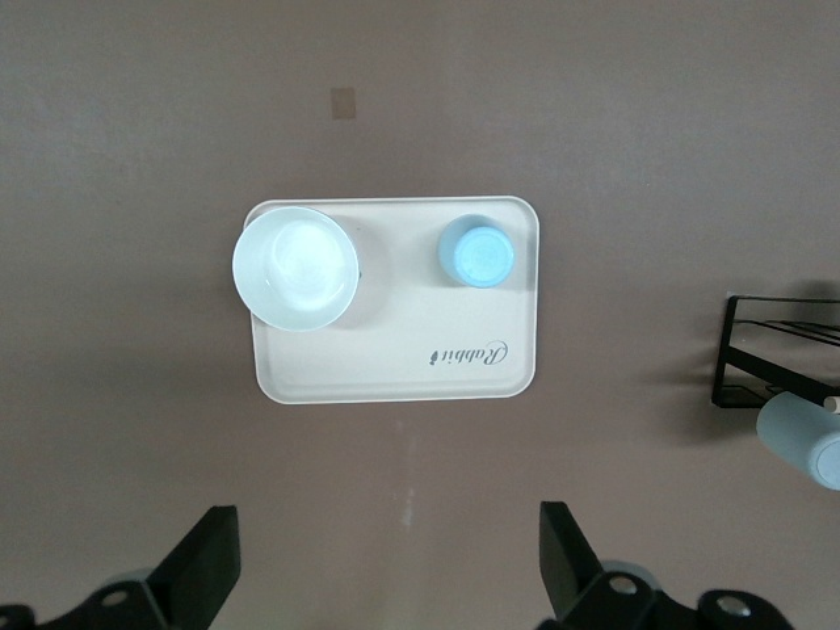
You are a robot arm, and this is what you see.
Q: Which side of the gripper, from the camera's view, would an incorrect description put the light blue cup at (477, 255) on, left or right?
A. left
B. right
A: A.
Q: From the camera's view, to sweep the light blue cup away from the gripper, do you sweep to the left?
A. no
B. yes
A: A.
